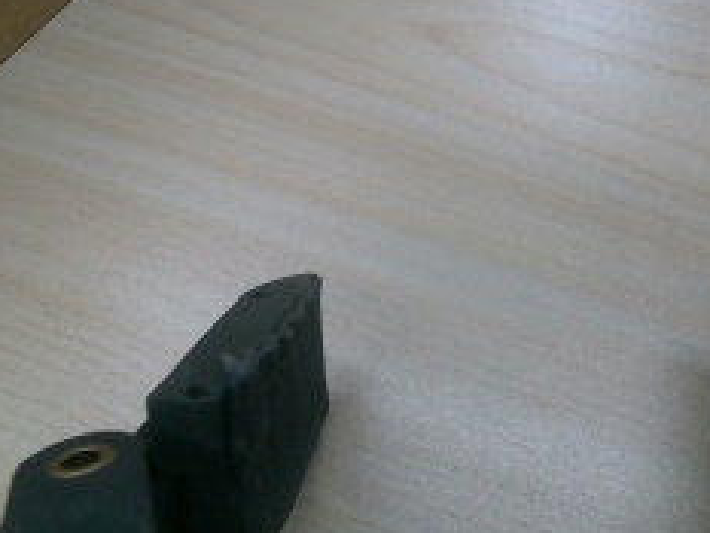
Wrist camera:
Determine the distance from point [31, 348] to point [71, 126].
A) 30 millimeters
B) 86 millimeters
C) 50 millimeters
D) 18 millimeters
C
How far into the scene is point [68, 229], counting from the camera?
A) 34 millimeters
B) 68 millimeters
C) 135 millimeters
C
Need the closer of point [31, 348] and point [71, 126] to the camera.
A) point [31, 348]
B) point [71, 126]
A
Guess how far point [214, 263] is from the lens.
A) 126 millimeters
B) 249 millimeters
A
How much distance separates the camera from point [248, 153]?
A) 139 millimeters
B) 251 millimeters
A
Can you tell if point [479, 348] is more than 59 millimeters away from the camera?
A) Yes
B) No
A
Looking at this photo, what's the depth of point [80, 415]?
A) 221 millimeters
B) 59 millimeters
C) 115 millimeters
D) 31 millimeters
C
